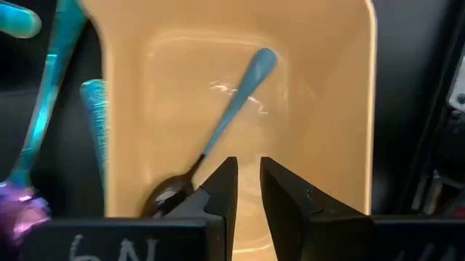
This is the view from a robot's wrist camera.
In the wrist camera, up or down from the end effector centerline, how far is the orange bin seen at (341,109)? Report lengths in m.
0.012 up
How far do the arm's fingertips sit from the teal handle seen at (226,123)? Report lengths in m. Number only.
0.087
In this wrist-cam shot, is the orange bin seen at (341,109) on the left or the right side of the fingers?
right
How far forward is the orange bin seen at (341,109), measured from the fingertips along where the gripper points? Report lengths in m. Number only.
0.055
